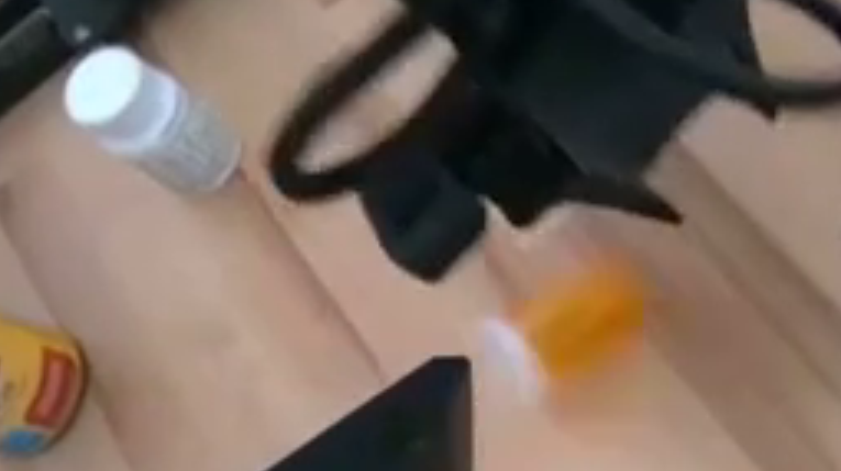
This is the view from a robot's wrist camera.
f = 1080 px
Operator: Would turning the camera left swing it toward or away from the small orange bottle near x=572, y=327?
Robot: Away from.
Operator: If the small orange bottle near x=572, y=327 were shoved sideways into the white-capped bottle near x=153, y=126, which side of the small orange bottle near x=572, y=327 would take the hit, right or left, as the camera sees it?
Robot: Left.
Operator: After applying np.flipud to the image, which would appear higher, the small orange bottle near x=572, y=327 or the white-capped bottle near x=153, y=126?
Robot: The small orange bottle.
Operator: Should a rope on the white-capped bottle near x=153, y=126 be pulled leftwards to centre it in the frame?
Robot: No.
